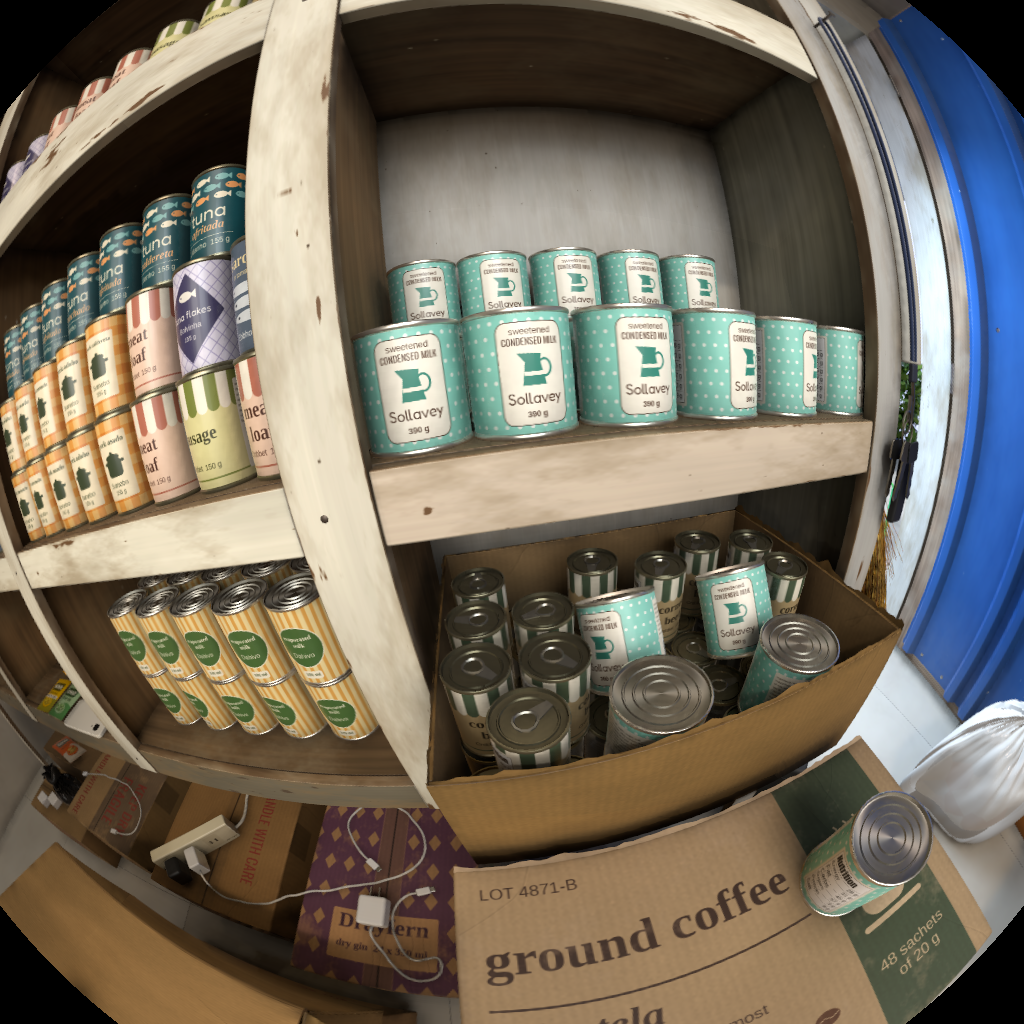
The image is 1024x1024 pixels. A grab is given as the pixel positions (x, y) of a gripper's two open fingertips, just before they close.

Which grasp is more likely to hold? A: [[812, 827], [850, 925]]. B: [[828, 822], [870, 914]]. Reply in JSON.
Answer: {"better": "B", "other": "slips"}

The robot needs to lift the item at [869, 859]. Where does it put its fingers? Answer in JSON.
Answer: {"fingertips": [[845, 810], [892, 900]]}

